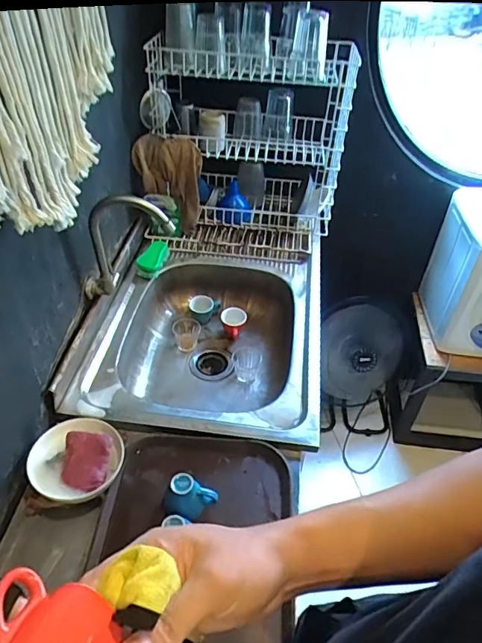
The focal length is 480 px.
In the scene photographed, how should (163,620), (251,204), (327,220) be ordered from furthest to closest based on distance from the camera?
(251,204), (327,220), (163,620)

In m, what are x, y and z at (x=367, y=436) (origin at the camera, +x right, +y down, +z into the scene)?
(0.446, 0.404, 1.677)

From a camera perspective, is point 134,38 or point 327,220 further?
point 327,220

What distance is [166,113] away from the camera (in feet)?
3.810

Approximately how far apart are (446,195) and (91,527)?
1.357 metres

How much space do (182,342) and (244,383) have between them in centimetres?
18.6

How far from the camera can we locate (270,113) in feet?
4.218

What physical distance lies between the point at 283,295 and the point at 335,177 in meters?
0.331

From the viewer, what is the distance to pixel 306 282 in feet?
3.844

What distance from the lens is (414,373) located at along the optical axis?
1637 millimetres

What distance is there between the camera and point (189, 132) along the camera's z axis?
3.968 feet

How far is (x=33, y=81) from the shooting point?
1.921ft

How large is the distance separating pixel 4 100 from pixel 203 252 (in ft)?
2.451

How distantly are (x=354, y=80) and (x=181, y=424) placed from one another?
2.780 feet

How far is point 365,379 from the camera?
157.9cm

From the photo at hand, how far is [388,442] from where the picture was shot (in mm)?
1661

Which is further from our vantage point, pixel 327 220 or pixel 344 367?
pixel 344 367

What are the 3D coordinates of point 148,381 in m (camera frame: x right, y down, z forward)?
(-0.212, 0.137, 1.088)

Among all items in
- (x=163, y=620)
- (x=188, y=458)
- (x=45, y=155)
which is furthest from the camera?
(x=188, y=458)

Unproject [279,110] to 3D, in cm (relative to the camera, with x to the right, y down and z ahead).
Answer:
(10.3, -56.7, 127.8)

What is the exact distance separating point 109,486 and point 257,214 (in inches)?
31.80

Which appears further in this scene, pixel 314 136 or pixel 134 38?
pixel 314 136

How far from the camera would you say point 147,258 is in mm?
1230
